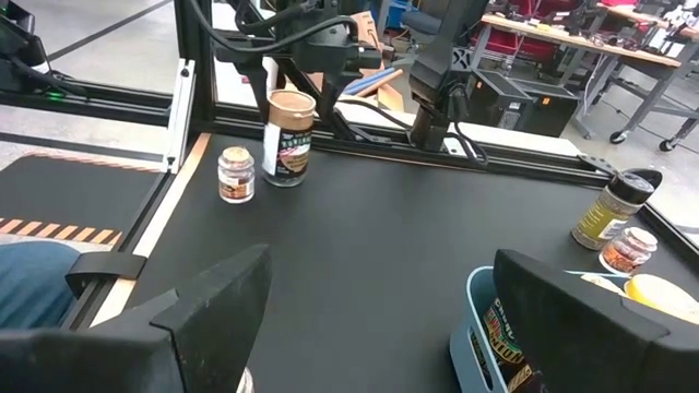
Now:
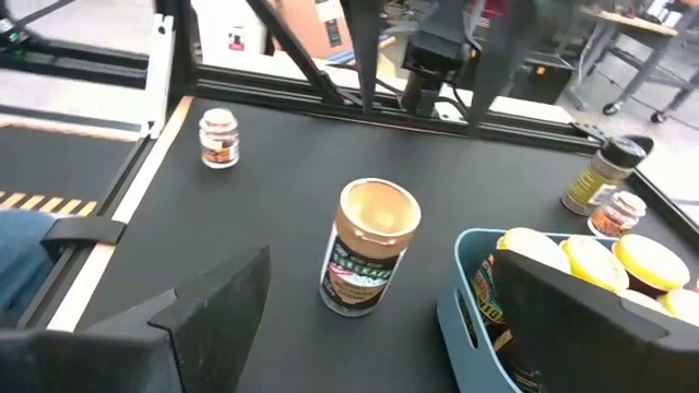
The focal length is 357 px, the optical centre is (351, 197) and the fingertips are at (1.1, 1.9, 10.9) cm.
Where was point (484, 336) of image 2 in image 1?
[499, 379]
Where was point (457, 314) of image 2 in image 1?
[470, 353]
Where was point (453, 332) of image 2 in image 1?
[467, 370]
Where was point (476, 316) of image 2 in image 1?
[490, 356]
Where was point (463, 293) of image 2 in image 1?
[476, 331]
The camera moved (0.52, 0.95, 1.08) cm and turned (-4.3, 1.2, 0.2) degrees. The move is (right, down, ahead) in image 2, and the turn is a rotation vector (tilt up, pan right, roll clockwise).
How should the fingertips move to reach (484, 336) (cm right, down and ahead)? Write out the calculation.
Same point in image 1: (499, 379)
Lens distortion: small
Corrected for the turn = (499, 379) rotated by (4.3, -1.2, -0.2) degrees = (486, 345)
Disparity in y = 345 - 336 = 9 px, too small to triangulate
Depth ≈ 22.7 cm
Right of the camera = (x - centre x) × depth / focal length = (484 - 351) × 22.7 / 357 = 8.5 cm
Down from the camera = (y - centre y) × depth / focal length = (336 - 197) × 22.7 / 357 = 8.8 cm
From the fingertips = (right, down, depth) - fingertips = (8.5, 8.8, 22.7) - (1.1, 1.9, 10.9) = (7.4, 6.9, 11.8) cm
Between the fingers? no
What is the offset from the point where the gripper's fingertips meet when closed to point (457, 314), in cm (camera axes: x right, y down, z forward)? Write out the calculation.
Same point in image 1: (470, 353)
Lens distortion: small
Corrected for the turn = (470, 353) rotated by (4.3, -1.2, -0.2) degrees = (459, 321)
Disparity in y = 321 - 314 = 7 px, too small to triangulate
Depth ≈ 27.9 cm
Right of the camera = (x - centre x) × depth / focal length = (457 - 351) × 27.9 / 357 = 8.3 cm
Down from the camera = (y - centre y) × depth / focal length = (314 - 197) × 27.9 / 357 = 9.1 cm
From the fingertips = (right, down, depth) - fingertips = (8.3, 9.1, 27.9) - (1.1, 1.9, 10.9) = (7.2, 7.2, 17.0) cm
Between the fingers? no
